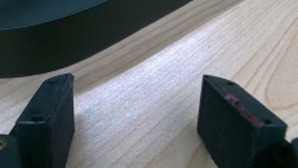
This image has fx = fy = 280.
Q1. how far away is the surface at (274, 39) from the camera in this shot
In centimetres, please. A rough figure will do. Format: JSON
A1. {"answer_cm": 14}

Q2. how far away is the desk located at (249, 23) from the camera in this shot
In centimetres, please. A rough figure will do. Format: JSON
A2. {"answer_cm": 14}

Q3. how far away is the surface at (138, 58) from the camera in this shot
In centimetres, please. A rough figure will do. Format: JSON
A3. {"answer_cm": 13}

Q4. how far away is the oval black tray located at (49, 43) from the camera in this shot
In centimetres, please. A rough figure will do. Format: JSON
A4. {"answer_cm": 10}

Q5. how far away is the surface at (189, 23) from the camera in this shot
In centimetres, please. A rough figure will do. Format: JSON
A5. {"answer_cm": 14}

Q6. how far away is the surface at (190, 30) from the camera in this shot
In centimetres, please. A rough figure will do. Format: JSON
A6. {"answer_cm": 14}

